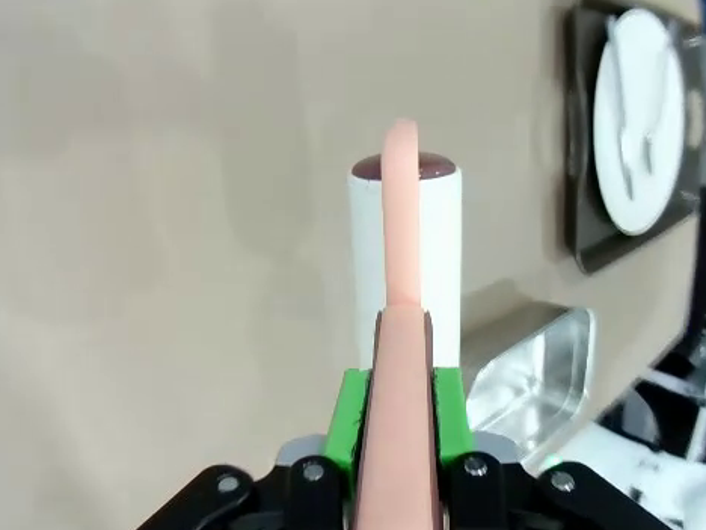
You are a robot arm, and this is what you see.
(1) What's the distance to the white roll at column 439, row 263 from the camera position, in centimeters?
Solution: 20.2 centimeters.
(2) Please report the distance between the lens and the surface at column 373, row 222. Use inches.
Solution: 7.9 inches.
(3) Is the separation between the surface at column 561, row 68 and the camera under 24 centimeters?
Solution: Nope.
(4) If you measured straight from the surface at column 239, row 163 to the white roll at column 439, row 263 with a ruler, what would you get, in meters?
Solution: Looks like 0.143 meters.
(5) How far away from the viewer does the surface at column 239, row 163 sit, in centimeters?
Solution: That's 29.4 centimeters.
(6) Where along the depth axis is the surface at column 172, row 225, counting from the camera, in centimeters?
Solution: About 27.6 centimeters.
